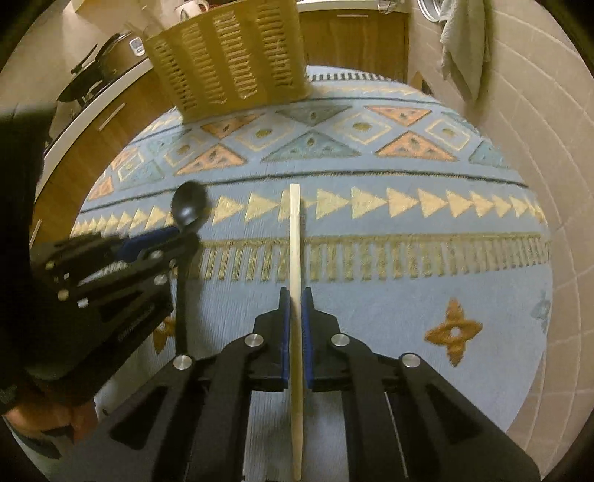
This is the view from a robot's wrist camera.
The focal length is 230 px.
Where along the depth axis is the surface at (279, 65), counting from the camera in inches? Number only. 7.9
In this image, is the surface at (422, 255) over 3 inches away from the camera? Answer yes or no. yes
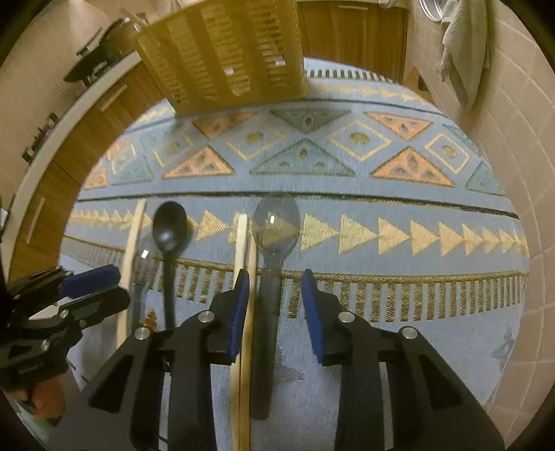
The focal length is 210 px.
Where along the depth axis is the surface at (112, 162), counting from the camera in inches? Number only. 9.7
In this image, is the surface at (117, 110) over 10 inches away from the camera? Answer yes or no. yes
